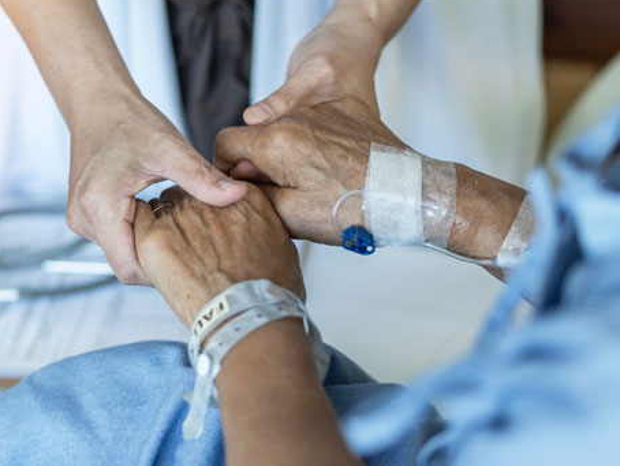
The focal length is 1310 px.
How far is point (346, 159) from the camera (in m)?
0.905
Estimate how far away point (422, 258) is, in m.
1.190
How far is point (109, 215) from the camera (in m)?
0.891
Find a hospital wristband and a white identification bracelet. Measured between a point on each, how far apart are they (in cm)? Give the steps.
Hospital wristband: pixel (234, 308), depth ≈ 76.3 cm
White identification bracelet: pixel (221, 351), depth ≈ 74.4 cm
Gap in the image plane ≈ 2.5 cm
Depth gap = 76.3 − 74.4 = 1.9 cm
Total distance = √(gap in the image plane² + depth gap²) = √(2.5² + 1.9²) = 3.1 cm
